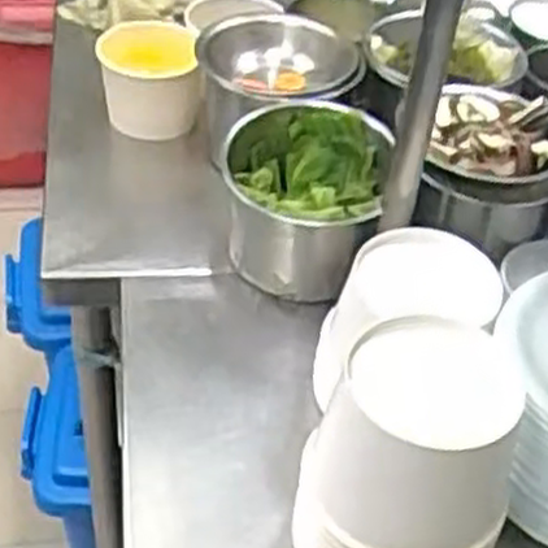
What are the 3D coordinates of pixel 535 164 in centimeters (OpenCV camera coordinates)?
(21.5, -9.0, 84.0)

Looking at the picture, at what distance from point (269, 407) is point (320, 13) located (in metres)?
0.419

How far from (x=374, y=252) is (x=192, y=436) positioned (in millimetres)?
200

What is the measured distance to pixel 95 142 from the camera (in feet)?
3.224

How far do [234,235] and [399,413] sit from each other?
1.034 ft

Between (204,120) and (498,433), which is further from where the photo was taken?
(204,120)

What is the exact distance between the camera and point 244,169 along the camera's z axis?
2.961 ft

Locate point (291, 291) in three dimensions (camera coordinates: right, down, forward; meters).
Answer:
(0.015, 0.015, 0.851)

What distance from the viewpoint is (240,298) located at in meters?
0.868

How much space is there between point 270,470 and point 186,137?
0.417 meters

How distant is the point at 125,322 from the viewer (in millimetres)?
856

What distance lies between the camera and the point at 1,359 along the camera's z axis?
5.781ft

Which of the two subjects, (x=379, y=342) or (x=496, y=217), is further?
(x=496, y=217)

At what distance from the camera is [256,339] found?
2.717 ft

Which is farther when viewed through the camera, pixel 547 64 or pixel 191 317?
pixel 547 64

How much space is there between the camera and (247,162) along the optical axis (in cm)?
89.7

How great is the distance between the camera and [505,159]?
83.5cm

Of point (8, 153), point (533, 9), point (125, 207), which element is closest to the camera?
point (125, 207)

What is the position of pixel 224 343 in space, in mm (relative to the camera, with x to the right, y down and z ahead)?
(-41, 57, 829)

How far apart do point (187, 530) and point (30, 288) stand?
71.6 cm

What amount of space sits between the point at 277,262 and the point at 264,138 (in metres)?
0.112

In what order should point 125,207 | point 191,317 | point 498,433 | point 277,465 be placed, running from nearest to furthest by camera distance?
point 498,433 → point 277,465 → point 191,317 → point 125,207

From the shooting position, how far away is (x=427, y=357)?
1.943ft
